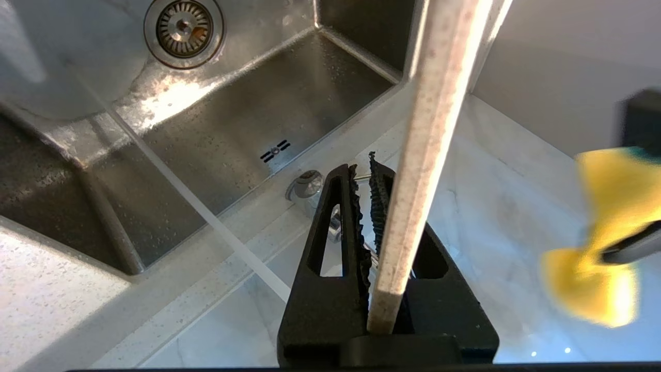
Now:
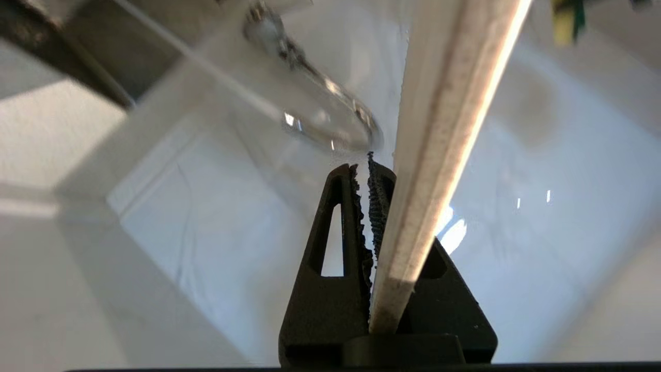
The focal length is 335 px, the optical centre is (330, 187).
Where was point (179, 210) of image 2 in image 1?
out of view
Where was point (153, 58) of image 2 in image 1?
[181, 215]
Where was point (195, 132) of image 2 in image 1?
[208, 299]
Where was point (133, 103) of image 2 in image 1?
[143, 269]
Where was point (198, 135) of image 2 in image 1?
[210, 305]
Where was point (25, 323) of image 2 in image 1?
out of view
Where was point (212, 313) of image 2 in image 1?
out of view
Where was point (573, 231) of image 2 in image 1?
out of view
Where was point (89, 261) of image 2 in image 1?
out of view
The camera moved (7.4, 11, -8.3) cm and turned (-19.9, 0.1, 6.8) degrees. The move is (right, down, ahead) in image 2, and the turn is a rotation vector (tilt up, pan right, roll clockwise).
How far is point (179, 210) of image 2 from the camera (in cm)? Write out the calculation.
In image 1: out of view, so can't triangulate
Estimated depth ≈ 58.9 cm
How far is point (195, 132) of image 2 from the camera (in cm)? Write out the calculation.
In image 1: (208, 299)
Lens distortion: small
With the camera's turn undone = (208, 299) rotated by (19.9, -0.1, -6.8) degrees = (221, 192)
Shift in y = 192 - 132 = 60 px
Pixels from centre = 192 - 187 = 5 px
Depth = (focal length * move down - pixels from centre * move ahead) / shift = (335 * 11 - 5 * (-8.3)) / 60 = (3685 - (-41.5)) / 60 = 3726.5 / 60 = 62.1 cm
